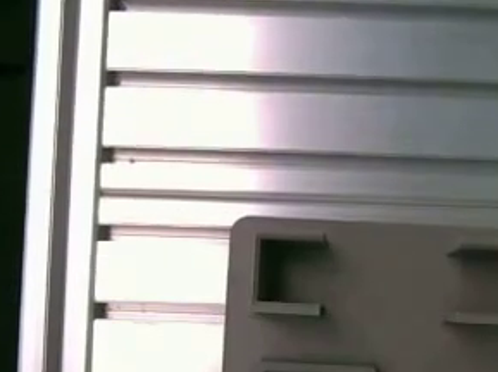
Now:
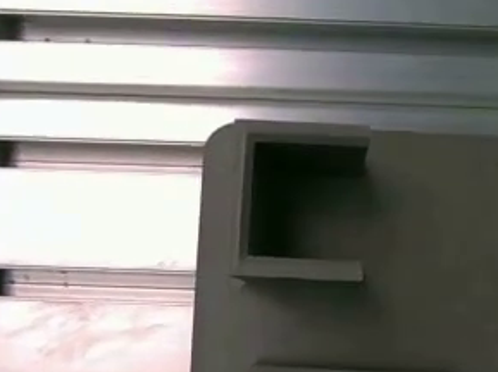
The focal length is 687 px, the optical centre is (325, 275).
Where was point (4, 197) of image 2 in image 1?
[108, 259]
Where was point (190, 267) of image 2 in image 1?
[220, 302]
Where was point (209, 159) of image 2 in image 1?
[233, 239]
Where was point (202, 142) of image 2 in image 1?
[228, 226]
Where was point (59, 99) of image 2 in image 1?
[140, 199]
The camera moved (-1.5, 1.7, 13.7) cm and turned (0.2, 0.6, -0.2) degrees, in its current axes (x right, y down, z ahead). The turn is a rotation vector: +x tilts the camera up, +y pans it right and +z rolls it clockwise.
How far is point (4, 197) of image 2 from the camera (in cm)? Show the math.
Match in image 1: (108, 259)
Lens distortion: small
Without the rotation = (108, 259) rotated by (-0.2, -0.6, 0.2) degrees = (100, 261)
Parallax in x = 100 - 4 = 96 px
Pixels from centre = 100 - 325 = -225 px
Depth = (focal length × move right - pixels from centre × move ahead) / parallax = (687 × (-1.5) - (-225) × 13.7) / 96 = (-1030.5 - (-3082.5)) / 96 = 2052 / 96 = 21.4 cm
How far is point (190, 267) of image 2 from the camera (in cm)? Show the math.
Match in image 1: (220, 302)
Lens distortion: small
Without the rotation = (220, 302) rotated by (-0.2, -0.6, 0.2) degrees = (213, 304)
Parallax in y = 304 - 267 = 37 px
Pixels from centre = 304 - 275 = 29 px
Depth = (focal length × move down - pixels from centre × move ahead) / parallax = (687 × 1.7 - 29 × 13.7) / 37 = (1167.9 - 397.3) / 37 = 770.6 / 37 = 20.8 cm
